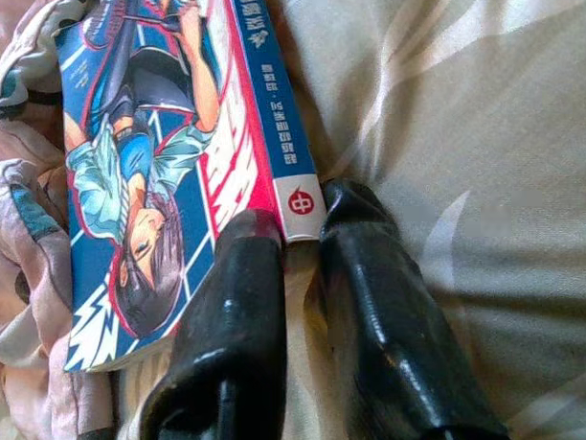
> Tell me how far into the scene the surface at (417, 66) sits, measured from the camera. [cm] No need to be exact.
9cm
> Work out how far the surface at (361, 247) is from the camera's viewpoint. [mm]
81mm
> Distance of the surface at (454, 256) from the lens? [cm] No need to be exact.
8cm
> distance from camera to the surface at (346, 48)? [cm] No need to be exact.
10cm
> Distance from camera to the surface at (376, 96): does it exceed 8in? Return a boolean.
false
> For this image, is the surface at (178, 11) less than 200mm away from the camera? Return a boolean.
true
